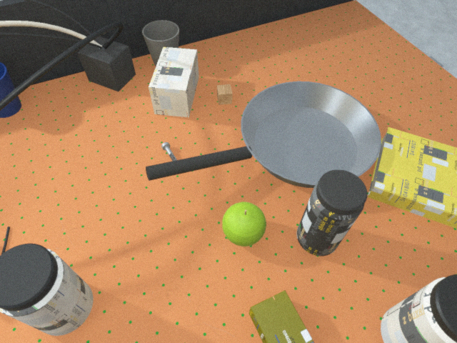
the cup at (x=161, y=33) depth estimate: 739 millimeters
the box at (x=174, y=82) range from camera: 619 millimeters
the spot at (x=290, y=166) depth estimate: 594 millimeters
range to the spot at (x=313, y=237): 464 millimeters
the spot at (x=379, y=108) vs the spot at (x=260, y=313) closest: the spot at (x=260, y=313)
